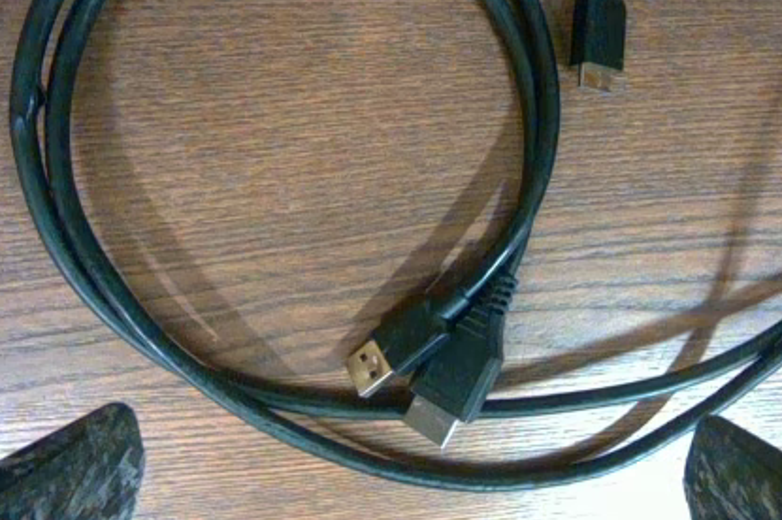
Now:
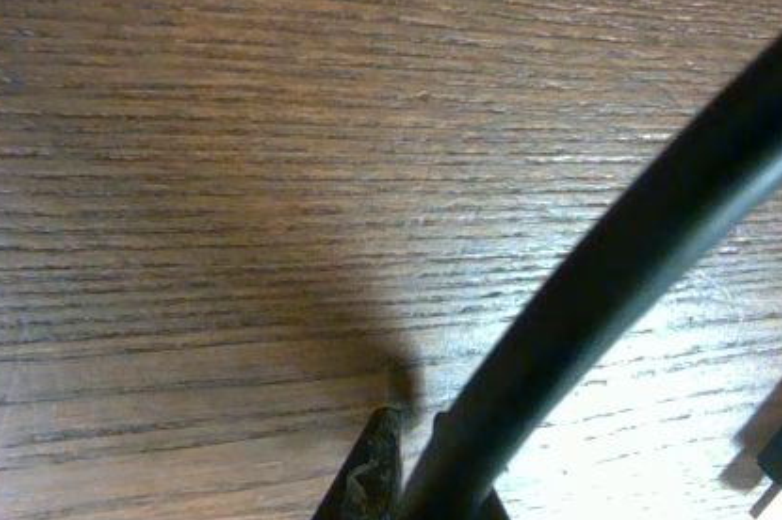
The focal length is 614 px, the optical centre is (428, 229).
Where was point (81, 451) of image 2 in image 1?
[39, 347]
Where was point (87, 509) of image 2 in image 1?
[44, 385]
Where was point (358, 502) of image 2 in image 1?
on the gripper
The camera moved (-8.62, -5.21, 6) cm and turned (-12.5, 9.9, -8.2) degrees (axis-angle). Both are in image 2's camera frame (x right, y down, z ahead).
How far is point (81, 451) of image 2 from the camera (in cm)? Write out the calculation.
In image 1: (39, 347)
Lens distortion: small
Corrected for the turn = (39, 347) rotated by (12.5, -9.9, 8.2) degrees = (-130, 147)
Disparity in y = 147 - 451 = -304 px
Pixels from centre = 147 - 229 = -82 px
Depth = (focal length * move down - pixels from centre * move ahead) / disparity = (614 * (-5.21) - (-82) * 6) / (-304) = (-3198.94 - (-492)) / (-304) = -2706.94 / (-304) = 8.9 cm
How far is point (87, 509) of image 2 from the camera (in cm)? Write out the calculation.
In image 1: (44, 385)
Lens distortion: small
Corrected for the turn = (44, 385) rotated by (12.5, -9.9, 8.2) degrees = (-123, 189)
Disparity in y = 189 - 509 = -320 px
Pixels from centre = 189 - 229 = -40 px
Depth = (focal length * move down - pixels from centre * move ahead) / disparity = (614 * (-5.21) - (-40) * 6) / (-320) = (-3198.94 - (-240)) / (-320) = -2958.94 / (-320) = 9.2 cm
